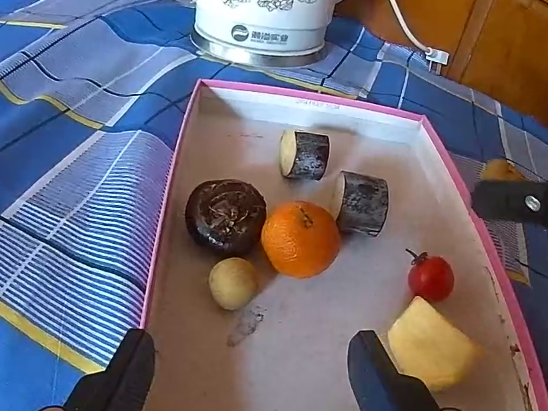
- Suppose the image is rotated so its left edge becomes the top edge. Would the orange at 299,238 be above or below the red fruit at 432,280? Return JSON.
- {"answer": "above"}
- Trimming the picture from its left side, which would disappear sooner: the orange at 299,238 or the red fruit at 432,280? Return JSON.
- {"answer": "the orange"}
